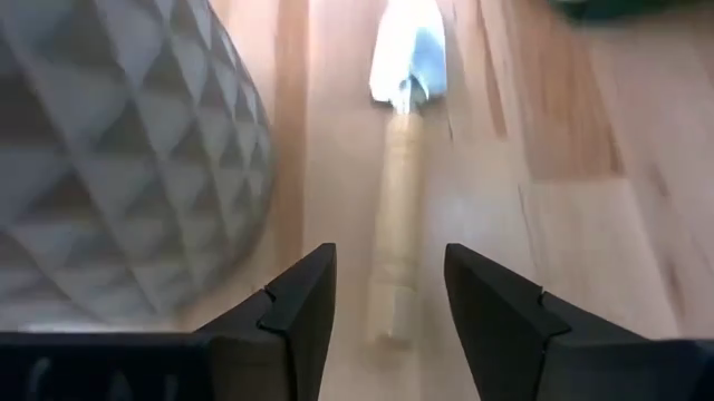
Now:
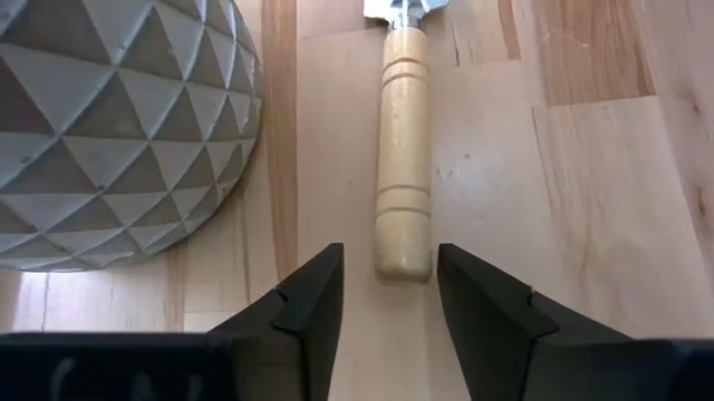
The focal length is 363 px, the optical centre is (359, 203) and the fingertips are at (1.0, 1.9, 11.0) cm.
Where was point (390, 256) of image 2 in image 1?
[379, 324]
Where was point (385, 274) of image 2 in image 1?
[377, 341]
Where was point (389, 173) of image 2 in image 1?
[384, 239]
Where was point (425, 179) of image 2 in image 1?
[416, 249]
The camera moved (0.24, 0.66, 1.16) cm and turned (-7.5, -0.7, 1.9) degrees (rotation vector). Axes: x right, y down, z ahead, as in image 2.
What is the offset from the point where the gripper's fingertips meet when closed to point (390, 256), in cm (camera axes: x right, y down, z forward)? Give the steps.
Same point in image 1: (379, 324)
Lens distortion: small, but the parallax is too slight for a reliable depth
Depth: about 11.0 cm
Right of the camera = (x - centre x) * depth / focal length = (390 - 359) * 11.0 / 363 = 0.9 cm
Down from the camera = (y - centre y) * depth / focal length = (256 - 203) * 11.0 / 363 = 1.6 cm
Offset = (right, down, depth) - fingertips = (0.9, 1.6, 11.0) - (1.0, 1.9, 11.0) = (-0.1, -0.3, 0.0) cm
Between the fingers? yes
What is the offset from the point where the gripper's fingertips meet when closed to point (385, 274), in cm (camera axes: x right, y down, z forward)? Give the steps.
Same point in image 1: (377, 341)
Lens distortion: small, but the parallax is too slight for a reliable depth
Depth: about 11.1 cm
Right of the camera = (x - centre x) * depth / focal length = (385 - 359) * 11.1 / 363 = 0.8 cm
Down from the camera = (y - centre y) * depth / focal length = (274 - 203) * 11.1 / 363 = 2.2 cm
Offset = (right, down, depth) - fingertips = (0.8, 2.2, 11.1) - (1.0, 1.9, 11.0) = (-0.2, 0.3, 0.1) cm
Between the fingers? yes
